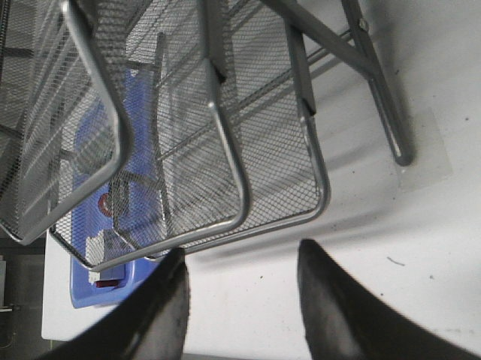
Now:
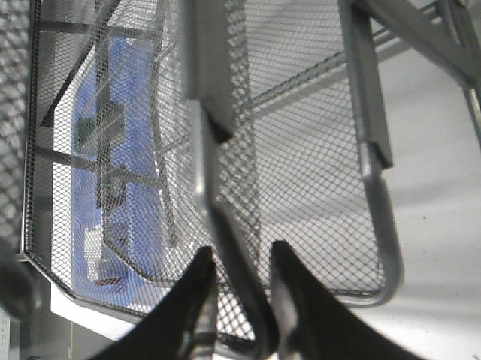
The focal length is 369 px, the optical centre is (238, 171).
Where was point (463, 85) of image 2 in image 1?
[367, 77]
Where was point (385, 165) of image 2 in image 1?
[311, 113]
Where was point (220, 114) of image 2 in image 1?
[220, 67]
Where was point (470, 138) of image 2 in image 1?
[375, 115]
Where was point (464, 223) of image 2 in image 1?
[376, 170]
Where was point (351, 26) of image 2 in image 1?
[290, 38]
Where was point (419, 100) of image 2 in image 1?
[345, 95]
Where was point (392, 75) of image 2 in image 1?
[328, 82]
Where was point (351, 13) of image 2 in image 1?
[290, 31]
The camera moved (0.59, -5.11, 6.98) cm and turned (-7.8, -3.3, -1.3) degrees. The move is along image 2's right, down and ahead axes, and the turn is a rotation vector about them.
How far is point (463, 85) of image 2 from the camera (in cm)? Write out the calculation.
Match in image 1: (367, 77)
Lens distortion: small
Without the rotation = (367, 77) rotated by (7.8, 3.3, 1.3) degrees = (401, 22)
Disparity in y = 22 - 85 = -63 px
Pixels from centre = 22 - 171 = -149 px
Depth = (focal length * move down - pixels from centre * move ahead) / disparity = (369 * (-5.11) - (-149) * 6.98) / (-63) = (-1885.59 - (-1040.02)) / (-63) = -845.57 / (-63) = 13.4 cm
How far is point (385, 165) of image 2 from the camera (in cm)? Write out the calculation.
Match in image 1: (311, 113)
Lens distortion: small
Without the rotation = (311, 113) rotated by (7.8, 3.3, 1.3) degrees = (338, 61)
Disparity in y = 61 - 165 = -104 px
Pixels from centre = 61 - 171 = -110 px
Depth = (focal length * move down - pixels from centre * move ahead) / disparity = (369 * (-5.11) - (-110) * 6.98) / (-104) = (-1885.59 - (-767.8)) / (-104) = -1117.79 / (-104) = 10.7 cm
